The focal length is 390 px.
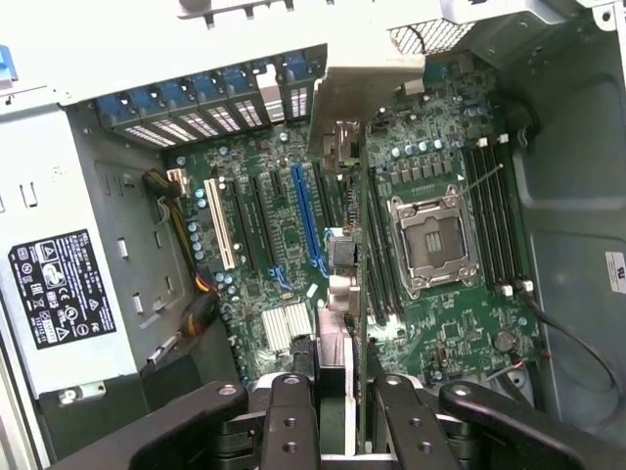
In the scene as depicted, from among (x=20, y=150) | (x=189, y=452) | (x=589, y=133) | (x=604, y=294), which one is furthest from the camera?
(x=604, y=294)

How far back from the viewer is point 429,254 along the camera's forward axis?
1.235 feet

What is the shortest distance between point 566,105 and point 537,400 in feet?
1.00

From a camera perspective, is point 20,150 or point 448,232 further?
point 448,232

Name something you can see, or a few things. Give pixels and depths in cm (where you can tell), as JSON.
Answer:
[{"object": "processor socket", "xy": [431, 240], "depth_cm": 37.6}, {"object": "gpu", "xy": [354, 256]}]

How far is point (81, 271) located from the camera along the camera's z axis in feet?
0.75

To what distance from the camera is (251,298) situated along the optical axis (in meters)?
0.38

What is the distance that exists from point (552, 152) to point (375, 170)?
0.15 m

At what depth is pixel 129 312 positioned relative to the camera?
0.24 meters

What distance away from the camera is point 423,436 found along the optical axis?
81 millimetres

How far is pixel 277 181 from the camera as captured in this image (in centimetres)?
36.4

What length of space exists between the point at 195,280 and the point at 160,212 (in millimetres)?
71

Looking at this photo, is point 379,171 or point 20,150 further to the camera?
point 379,171

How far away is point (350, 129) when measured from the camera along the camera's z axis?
124 millimetres

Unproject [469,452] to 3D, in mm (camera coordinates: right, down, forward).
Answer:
(41, 55, 98)

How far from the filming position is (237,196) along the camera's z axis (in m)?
0.37

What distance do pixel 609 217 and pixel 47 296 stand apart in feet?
1.23

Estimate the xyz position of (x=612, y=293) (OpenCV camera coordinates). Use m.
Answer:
(0.224, 0.040, 0.283)
